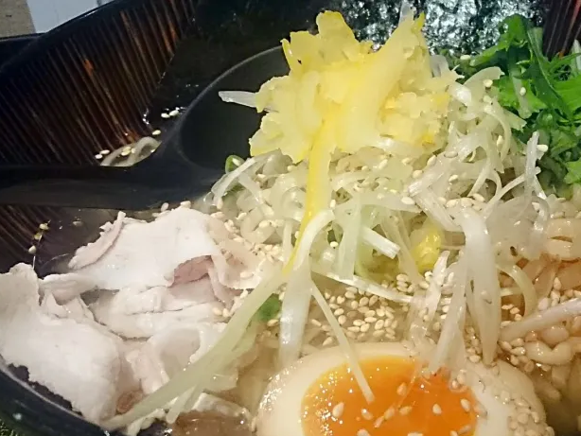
What is the distance between the camera and the thin pork slice at (44, 340)? 209 millimetres
Need depth of the egg white from the camera. 222 millimetres
Tell me the distance between the camera and the runny orange yolk. 211 millimetres
Measure the egg white at (309, 368) to the thin pork slice at (44, 340), straight line. 51 millimetres
